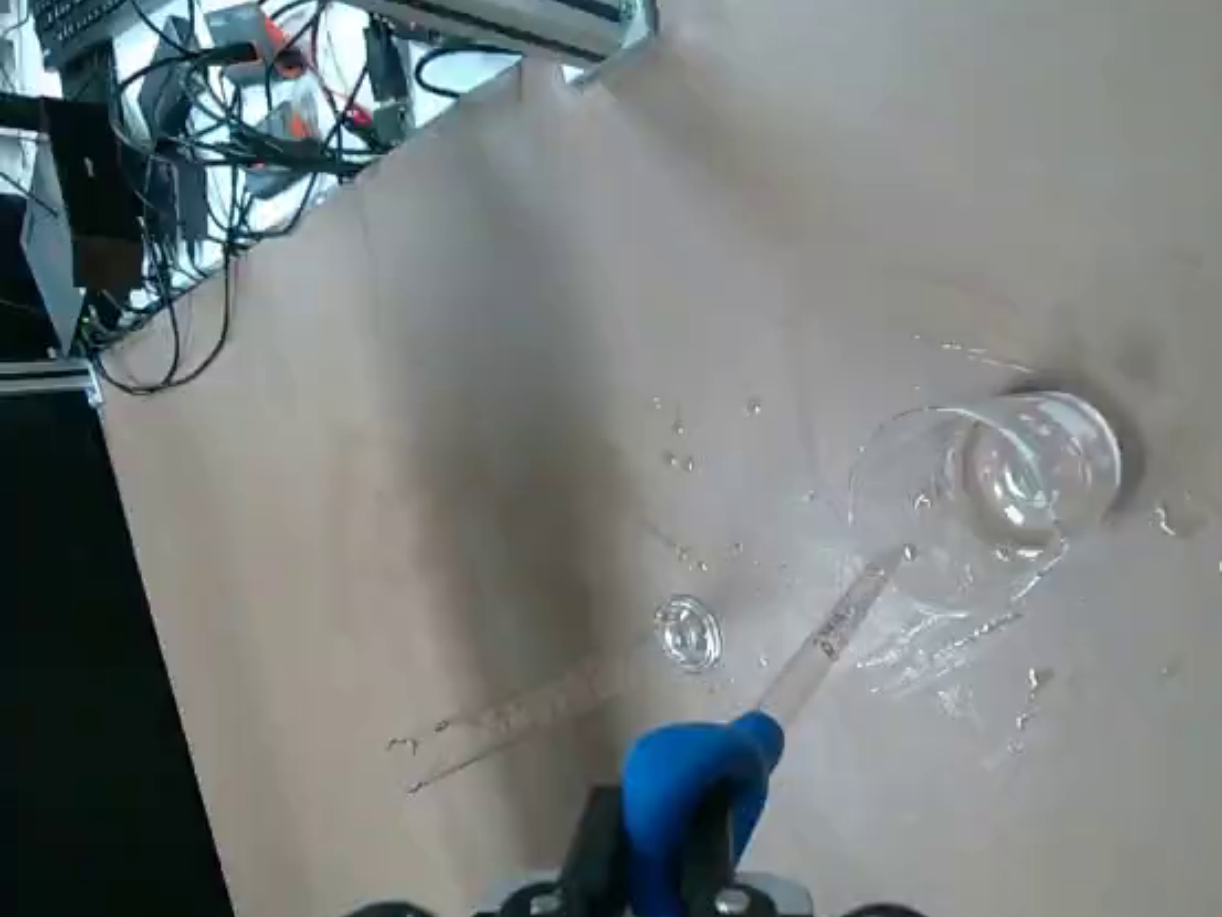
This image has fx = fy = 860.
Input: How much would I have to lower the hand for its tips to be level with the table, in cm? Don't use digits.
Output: Thirty-five centimetres.
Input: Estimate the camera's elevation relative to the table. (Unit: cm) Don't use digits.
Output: Forty-five centimetres.
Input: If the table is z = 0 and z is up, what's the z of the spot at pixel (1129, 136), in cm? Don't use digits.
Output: Zero centimetres.
